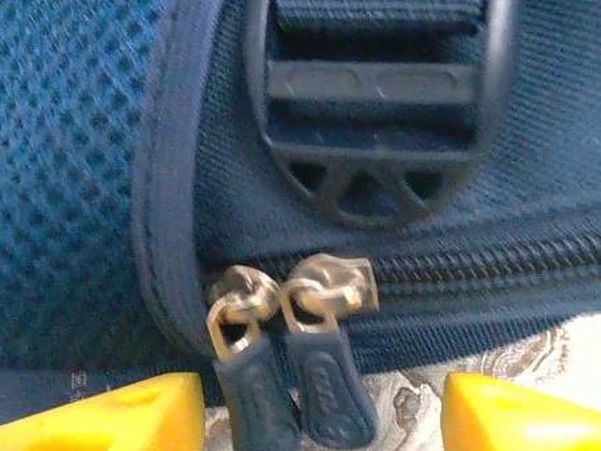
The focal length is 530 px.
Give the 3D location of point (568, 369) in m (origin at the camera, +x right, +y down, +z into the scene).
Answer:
(0.066, 0.036, 0.129)

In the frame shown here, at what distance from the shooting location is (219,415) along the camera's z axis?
14.0cm

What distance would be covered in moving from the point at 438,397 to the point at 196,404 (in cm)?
6.7

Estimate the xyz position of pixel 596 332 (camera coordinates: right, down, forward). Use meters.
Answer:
(0.075, 0.027, 0.132)

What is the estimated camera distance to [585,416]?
7.2cm

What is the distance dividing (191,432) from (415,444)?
63 mm

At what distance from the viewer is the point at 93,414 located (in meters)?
0.08

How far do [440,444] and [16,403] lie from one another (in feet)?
0.36

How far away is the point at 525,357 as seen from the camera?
5.21 inches

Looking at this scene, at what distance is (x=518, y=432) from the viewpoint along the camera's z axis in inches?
2.70

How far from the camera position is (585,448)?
0.232 ft

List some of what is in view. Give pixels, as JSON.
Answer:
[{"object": "black strap buckle", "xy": [383, 70]}]

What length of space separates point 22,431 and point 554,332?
120 mm

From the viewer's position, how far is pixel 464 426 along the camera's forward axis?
3.17 inches

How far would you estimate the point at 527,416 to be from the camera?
0.07m
